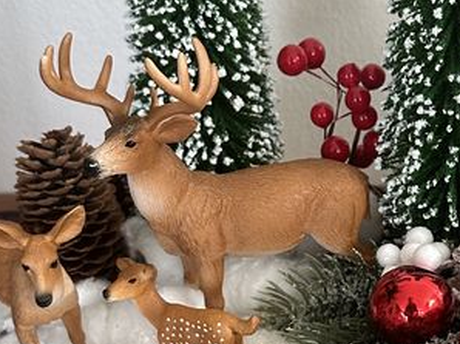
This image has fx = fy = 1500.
3D dist the spot at pixel 434,102 to the buck figurine seen at 213,198: 88 mm
the doe figurine seen at 28,286 distance to camera: 522 mm
range to the buck figurine seen at 213,198: 545 mm
camera range to the pine cone seen at 62,192: 587 mm
